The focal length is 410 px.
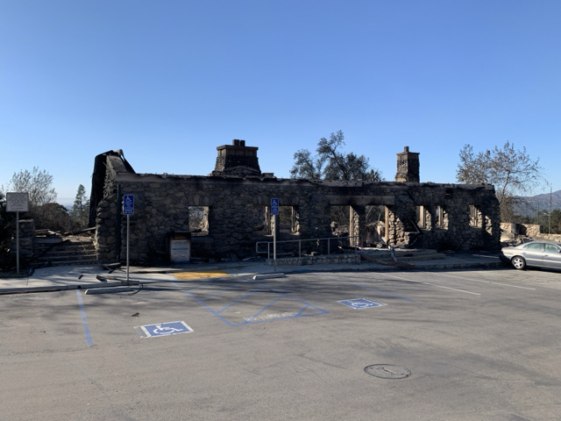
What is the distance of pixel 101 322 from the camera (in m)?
8.40

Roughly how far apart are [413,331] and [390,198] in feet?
45.5

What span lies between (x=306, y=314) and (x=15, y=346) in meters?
5.50

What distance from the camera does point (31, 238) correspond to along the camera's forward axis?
14.8 m

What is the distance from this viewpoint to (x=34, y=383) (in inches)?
209

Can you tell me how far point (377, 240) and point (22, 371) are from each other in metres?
21.4

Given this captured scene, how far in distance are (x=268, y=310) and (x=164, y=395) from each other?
4.59 meters

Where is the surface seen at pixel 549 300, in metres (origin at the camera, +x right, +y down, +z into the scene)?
(7.29, 2.44, 11.19)

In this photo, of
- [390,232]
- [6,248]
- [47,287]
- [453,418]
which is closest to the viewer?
[453,418]

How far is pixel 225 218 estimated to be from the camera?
58.6 feet

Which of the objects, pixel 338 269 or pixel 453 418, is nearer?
pixel 453 418

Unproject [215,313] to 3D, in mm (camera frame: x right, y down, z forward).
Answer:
(-1453, 2292, 9180)

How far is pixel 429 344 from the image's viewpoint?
23.5ft

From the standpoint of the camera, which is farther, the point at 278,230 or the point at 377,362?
the point at 278,230

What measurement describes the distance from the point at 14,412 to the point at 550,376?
6.87 meters

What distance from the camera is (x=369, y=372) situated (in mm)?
5840

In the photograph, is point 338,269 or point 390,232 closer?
point 338,269

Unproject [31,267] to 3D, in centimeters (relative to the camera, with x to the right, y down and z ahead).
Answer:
(-847, 195, 1402)

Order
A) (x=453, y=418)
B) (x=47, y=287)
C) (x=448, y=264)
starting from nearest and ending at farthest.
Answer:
(x=453, y=418), (x=47, y=287), (x=448, y=264)

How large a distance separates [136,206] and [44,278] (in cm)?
453

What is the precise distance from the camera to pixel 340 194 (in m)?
20.0

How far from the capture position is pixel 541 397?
5.11 metres

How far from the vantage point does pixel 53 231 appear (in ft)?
67.6
